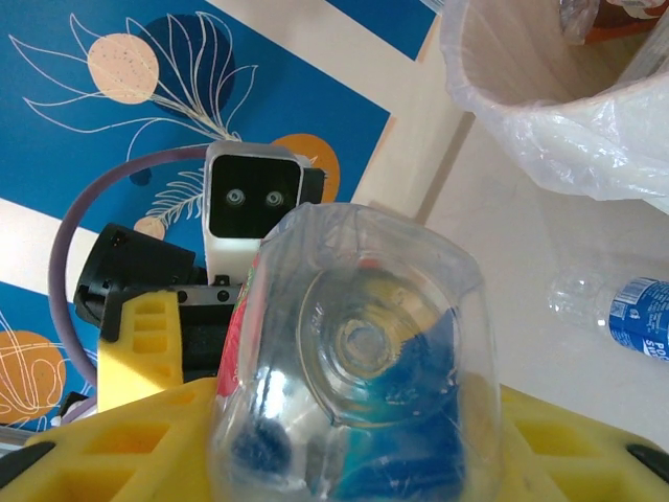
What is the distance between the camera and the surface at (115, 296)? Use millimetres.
Approximately 159 mm

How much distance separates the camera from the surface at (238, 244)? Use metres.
Approximately 0.200 m

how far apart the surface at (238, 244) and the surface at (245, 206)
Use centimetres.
Approximately 1.9 cm

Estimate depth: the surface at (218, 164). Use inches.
Approximately 7.1 in

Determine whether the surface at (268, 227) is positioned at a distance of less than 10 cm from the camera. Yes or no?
No

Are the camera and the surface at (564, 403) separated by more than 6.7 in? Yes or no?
Yes

